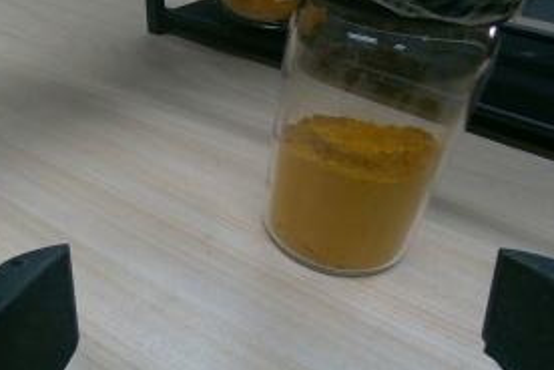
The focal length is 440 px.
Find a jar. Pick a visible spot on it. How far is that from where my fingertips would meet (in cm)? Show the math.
Where the fingertips would meet: pixel (274, 256), depth: about 11.2 cm
Jar: pixel (384, 69), depth: about 11.1 cm
Ahead = object depth - fingertip depth = 11.1 - 11.2 = -0.1 cm
Right of the fingertips: about 2.8 cm
Down from the fingertips: about -4.8 cm
Total distance = sqrt(ahead^2 + right^2 + down^2) = sqrt((-0.1)^2 + 2.8^2 + (-4.8)^2) = 5.6 cm
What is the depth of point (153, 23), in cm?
31.2
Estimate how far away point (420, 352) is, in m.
0.136
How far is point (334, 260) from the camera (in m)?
0.152
